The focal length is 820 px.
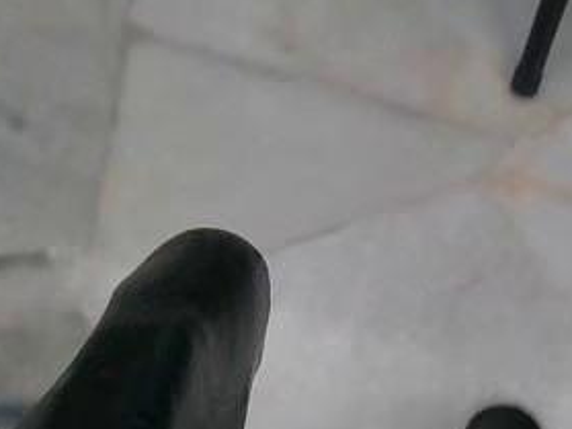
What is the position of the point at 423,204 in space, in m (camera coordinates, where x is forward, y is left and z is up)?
(0.637, -0.107, 0.008)

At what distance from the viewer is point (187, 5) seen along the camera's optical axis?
0.71 meters

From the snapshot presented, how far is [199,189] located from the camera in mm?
665

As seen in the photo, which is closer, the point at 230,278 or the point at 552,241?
the point at 230,278

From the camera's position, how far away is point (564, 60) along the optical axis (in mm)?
649

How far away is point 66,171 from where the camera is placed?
68.4 centimetres

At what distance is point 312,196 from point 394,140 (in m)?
0.08

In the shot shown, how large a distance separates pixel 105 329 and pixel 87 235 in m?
0.60

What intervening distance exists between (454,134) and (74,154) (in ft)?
0.98

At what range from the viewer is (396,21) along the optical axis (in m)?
0.68

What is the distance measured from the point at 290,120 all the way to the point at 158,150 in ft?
0.35

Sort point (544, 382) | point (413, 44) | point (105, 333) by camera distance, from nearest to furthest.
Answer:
1. point (105, 333)
2. point (544, 382)
3. point (413, 44)

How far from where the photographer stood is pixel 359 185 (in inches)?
25.50

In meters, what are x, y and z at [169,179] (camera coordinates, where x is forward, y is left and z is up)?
(0.670, 0.088, 0.027)

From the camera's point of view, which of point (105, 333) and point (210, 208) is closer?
point (105, 333)

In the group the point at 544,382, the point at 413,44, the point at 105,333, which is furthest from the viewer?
the point at 413,44

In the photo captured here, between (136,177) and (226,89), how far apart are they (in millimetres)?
100

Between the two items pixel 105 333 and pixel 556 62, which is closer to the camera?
pixel 105 333

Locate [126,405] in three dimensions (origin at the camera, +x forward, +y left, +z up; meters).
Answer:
(0.066, 0.012, -0.015)

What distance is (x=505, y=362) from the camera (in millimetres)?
600

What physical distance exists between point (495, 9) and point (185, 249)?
62.4 cm

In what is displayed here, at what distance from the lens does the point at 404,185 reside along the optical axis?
0.64 m

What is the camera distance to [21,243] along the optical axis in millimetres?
673
